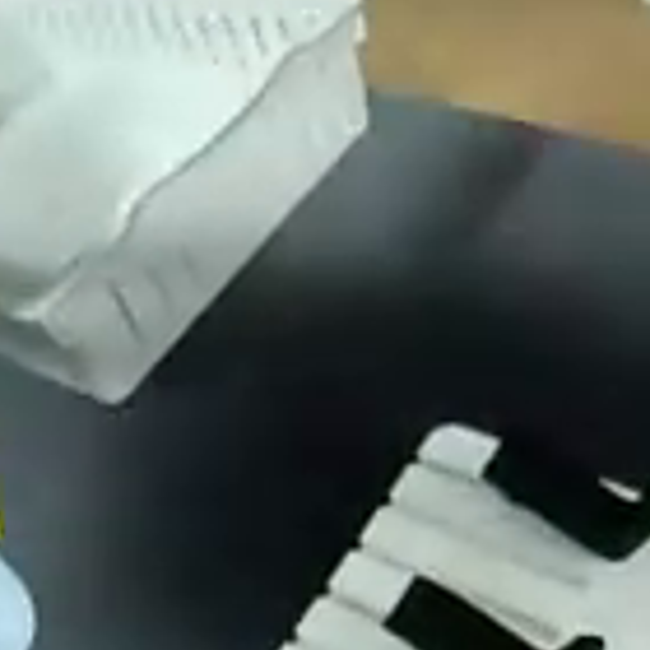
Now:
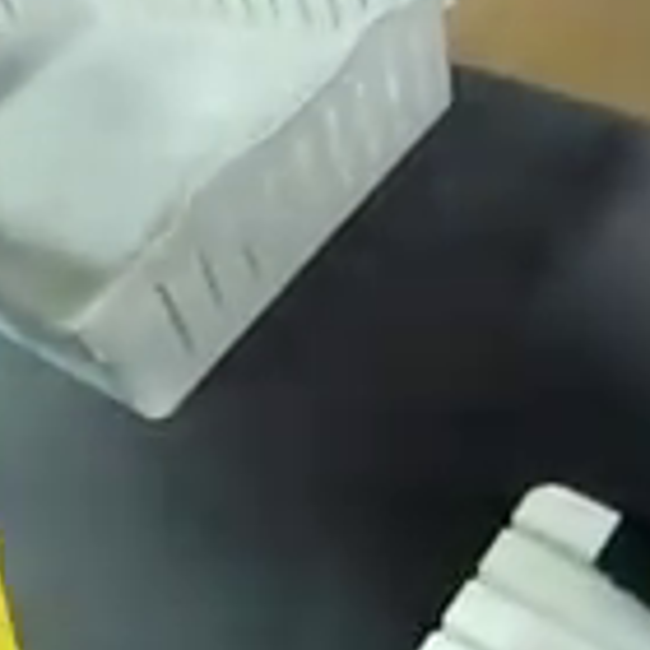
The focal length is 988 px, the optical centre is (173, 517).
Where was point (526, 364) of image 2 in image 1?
[431, 331]
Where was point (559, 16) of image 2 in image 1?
[511, 63]
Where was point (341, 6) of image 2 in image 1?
[266, 42]
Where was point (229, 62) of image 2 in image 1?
[176, 102]
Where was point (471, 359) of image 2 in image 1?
[383, 332]
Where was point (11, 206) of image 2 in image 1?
out of view
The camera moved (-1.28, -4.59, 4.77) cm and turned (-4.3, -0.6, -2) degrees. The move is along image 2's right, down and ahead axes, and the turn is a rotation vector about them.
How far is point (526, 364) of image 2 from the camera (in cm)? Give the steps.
Match in image 1: (431, 331)
Lens distortion: too large to triangulate
Depth ≈ 33.0 cm
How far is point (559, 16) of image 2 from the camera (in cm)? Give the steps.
Match in image 1: (511, 63)
Lens distortion: too large to triangulate
Depth ≈ 154.5 cm
